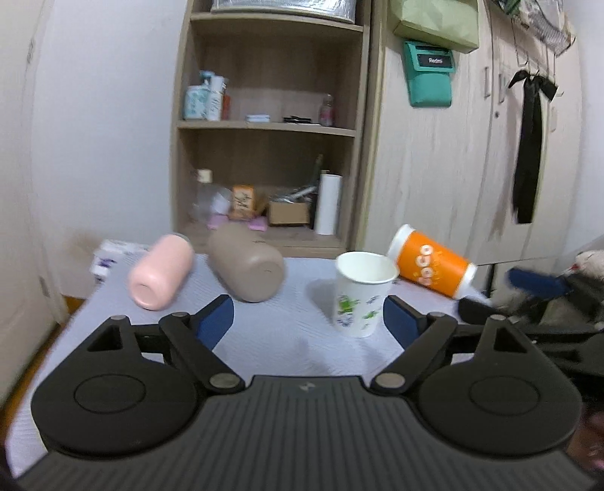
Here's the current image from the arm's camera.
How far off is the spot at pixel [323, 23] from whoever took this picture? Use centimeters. 59.5 centimeters
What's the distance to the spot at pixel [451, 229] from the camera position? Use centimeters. 79.1 centimeters
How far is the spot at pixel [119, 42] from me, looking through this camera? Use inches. 29.9 inches
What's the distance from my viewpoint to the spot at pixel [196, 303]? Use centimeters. 32.8 centimeters
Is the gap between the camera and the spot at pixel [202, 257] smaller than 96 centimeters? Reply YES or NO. YES
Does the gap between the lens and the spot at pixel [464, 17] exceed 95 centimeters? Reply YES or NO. NO
